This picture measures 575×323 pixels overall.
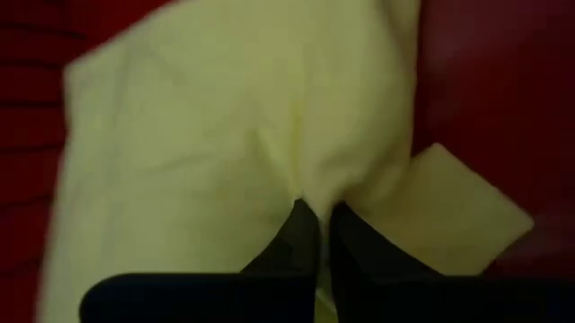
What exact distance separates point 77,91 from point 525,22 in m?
0.251

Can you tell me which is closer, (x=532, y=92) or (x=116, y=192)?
(x=532, y=92)

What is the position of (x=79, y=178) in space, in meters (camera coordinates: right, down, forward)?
(-0.137, 0.010, 0.187)

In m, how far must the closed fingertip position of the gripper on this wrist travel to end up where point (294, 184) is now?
0.026

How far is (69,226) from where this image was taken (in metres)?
0.182

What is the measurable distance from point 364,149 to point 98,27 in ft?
0.752

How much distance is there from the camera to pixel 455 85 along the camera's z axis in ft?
0.399

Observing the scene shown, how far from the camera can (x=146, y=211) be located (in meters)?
0.158

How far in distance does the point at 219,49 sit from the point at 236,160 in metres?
0.060

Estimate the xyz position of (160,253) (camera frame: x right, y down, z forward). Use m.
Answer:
(-0.068, 0.047, 0.151)

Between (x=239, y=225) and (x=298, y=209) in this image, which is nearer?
(x=298, y=209)

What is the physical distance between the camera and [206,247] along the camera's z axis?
0.471ft

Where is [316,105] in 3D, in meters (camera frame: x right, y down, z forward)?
(0.011, -0.023, 0.114)

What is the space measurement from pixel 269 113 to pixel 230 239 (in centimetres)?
6.4

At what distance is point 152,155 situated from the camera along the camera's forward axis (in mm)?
162

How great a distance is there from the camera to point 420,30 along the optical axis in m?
0.126

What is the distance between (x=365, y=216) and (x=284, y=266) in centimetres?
6.2

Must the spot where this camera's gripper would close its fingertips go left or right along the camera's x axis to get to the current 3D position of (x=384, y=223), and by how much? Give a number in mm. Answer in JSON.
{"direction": "right", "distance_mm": 27}

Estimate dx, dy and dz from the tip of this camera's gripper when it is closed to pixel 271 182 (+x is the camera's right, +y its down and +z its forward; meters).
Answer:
(-0.019, -0.009, 0.029)

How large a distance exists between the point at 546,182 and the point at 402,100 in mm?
63

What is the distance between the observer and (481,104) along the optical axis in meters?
0.118

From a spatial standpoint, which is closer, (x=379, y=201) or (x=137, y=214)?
(x=379, y=201)

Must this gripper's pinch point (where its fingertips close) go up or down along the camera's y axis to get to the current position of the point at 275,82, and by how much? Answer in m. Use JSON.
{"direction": "up", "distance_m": 0.057}

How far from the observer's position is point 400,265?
0.062 metres

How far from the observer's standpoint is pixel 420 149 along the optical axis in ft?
0.417
